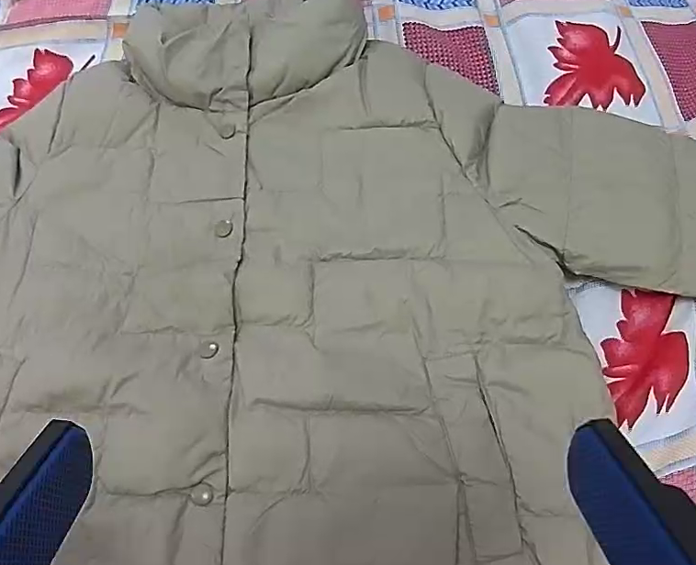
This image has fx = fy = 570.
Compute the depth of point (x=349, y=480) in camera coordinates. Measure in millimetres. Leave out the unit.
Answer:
360
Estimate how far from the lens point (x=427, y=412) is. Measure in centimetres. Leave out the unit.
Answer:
38.6
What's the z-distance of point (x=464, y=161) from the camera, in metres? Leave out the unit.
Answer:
0.464
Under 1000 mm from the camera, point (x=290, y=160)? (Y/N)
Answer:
Y
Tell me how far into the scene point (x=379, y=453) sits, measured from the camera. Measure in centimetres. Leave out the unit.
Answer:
36.8
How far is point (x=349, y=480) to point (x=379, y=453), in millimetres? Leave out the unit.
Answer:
27
